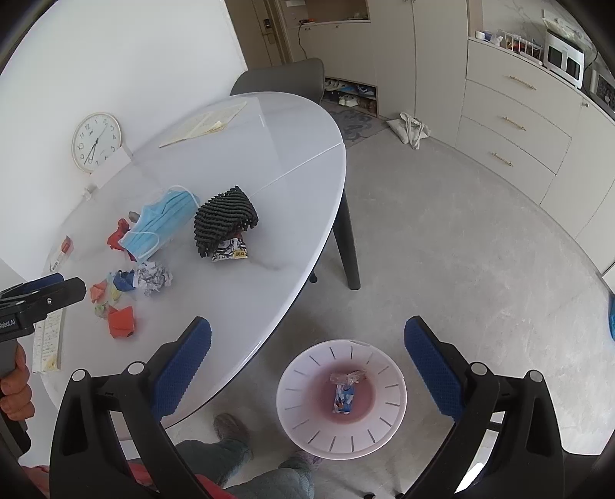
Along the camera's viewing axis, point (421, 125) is 59 inches out.
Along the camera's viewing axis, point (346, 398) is 21 inches out.
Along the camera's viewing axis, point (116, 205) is 21 inches out.
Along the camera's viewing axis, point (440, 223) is 46 inches out.
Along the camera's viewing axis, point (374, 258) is 45 inches out.
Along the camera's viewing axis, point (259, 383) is 36 inches out.
